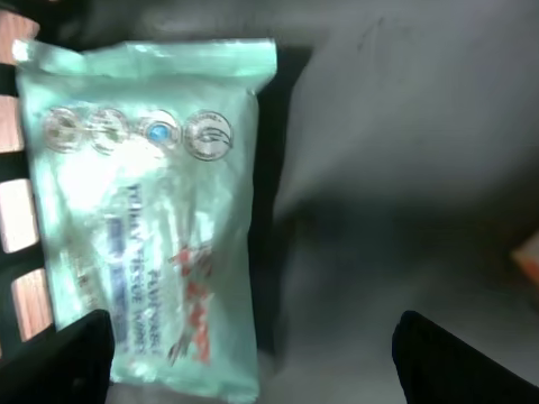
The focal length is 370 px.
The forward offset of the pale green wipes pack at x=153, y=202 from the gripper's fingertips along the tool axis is 1 inch.
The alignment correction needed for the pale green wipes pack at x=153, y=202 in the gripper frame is 27 mm to the left and 26 mm up.
